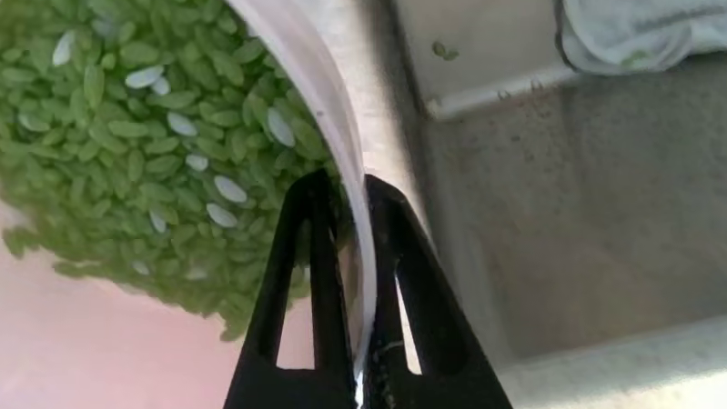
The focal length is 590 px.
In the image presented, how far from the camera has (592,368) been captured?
0.217m

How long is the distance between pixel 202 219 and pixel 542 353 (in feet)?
0.448

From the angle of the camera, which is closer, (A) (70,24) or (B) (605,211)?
(A) (70,24)

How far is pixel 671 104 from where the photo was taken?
319 mm

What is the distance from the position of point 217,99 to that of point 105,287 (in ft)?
0.235

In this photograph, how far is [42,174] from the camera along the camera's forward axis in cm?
15.7

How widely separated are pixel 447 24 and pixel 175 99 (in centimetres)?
23.9

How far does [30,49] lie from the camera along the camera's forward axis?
0.143m

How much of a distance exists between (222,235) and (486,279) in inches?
5.42

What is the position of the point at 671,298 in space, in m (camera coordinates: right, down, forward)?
(0.111, 0.034, 0.228)

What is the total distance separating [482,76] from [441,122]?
0.115ft

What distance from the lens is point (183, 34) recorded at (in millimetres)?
137

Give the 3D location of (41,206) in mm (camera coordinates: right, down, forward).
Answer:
(-95, 0, 163)

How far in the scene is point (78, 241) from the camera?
6.51 inches

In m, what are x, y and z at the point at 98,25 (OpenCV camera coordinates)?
(-0.065, -0.044, 0.139)

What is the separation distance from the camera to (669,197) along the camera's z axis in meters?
0.269

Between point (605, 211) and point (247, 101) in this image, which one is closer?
point (247, 101)

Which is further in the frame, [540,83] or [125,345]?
[540,83]

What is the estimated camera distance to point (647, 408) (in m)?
0.219

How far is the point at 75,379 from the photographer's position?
0.514ft

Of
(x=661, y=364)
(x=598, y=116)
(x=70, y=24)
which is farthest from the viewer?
(x=598, y=116)

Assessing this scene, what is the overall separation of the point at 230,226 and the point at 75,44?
0.199 feet

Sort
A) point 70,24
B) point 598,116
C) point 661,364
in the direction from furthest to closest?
1. point 598,116
2. point 661,364
3. point 70,24
